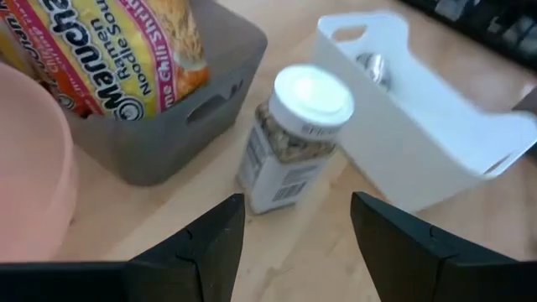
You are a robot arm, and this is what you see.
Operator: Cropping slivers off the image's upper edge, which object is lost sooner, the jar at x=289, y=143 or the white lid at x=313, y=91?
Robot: the white lid
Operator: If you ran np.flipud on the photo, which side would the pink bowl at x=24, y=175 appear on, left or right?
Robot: left
